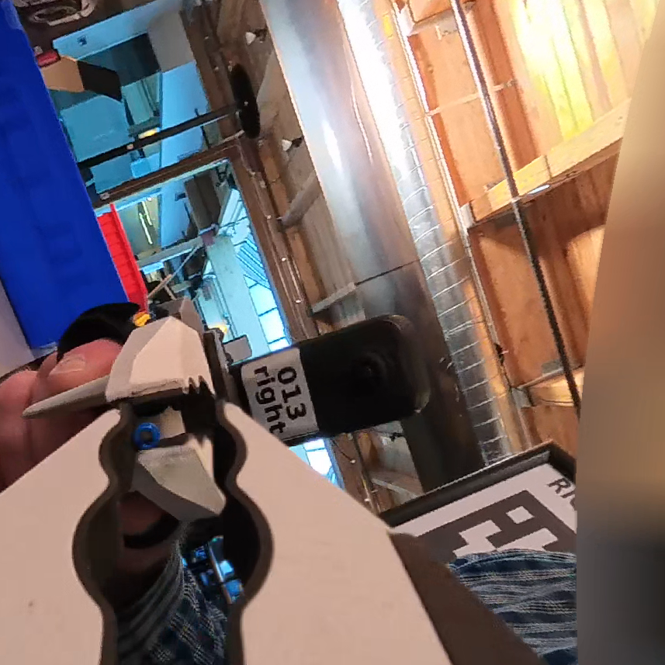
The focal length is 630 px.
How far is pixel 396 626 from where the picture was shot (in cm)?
7.7

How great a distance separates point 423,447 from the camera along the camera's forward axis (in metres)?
4.635

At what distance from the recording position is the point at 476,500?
75.0cm

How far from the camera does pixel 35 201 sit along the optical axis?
548 mm

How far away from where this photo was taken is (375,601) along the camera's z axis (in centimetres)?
8.0

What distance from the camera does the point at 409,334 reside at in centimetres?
27.9
